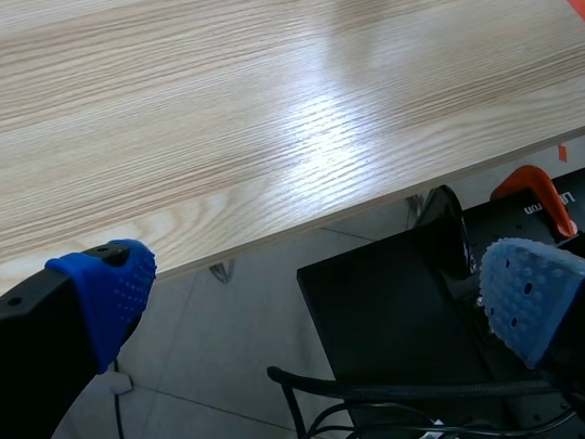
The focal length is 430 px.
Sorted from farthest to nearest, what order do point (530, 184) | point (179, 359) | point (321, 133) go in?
1. point (179, 359)
2. point (530, 184)
3. point (321, 133)

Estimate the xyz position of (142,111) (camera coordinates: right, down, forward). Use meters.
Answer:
(-0.093, -0.067, 0.266)

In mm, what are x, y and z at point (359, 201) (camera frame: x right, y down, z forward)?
(38, -10, 245)

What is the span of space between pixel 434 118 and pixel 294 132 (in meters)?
0.088

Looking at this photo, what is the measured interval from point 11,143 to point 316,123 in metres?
0.186

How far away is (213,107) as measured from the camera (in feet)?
0.878

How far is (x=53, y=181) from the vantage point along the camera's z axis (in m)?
0.245

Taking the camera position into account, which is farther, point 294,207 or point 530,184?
point 530,184

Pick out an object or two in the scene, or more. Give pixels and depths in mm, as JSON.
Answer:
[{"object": "black box", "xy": [389, 309], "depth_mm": 446}, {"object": "table", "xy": [205, 103], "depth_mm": 269}]

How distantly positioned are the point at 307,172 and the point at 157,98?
0.351ft

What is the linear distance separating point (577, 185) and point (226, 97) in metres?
0.421

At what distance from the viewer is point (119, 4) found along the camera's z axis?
11.80 inches

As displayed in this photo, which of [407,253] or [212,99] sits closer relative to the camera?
[212,99]

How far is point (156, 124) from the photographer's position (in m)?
0.262

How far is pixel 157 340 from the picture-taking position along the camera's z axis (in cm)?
89.4

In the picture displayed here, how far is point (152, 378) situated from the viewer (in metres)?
0.865

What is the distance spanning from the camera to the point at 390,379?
0.420 metres

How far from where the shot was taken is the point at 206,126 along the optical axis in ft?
0.861
